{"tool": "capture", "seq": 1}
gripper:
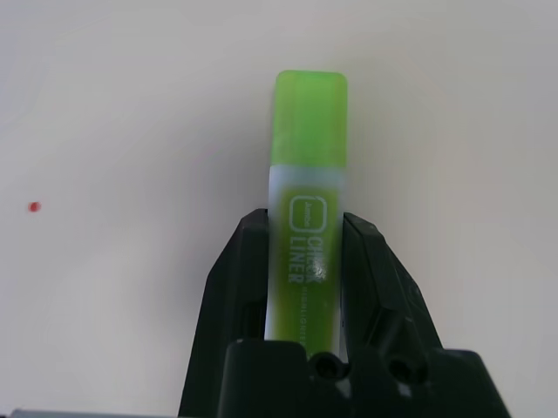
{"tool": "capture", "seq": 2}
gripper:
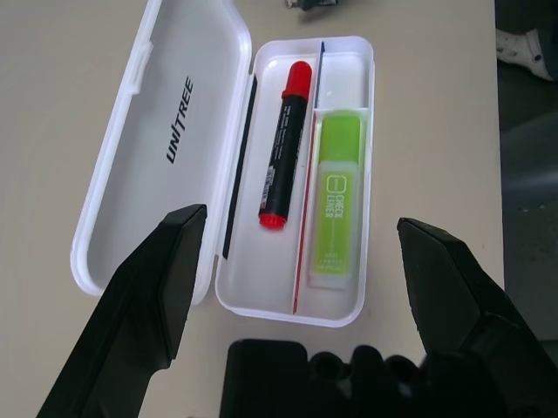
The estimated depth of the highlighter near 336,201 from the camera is 20.9 centimetres.
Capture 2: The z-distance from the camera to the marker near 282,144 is 22.6 centimetres.
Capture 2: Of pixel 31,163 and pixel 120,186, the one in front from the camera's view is pixel 120,186.
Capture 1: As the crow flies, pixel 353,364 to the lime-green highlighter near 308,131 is 7.2 centimetres.
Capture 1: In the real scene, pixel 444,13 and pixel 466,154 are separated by 5.1 centimetres, point to point.
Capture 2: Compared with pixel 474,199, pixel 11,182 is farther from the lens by 7.6 centimetres.
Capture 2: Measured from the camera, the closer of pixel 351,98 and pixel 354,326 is pixel 354,326.
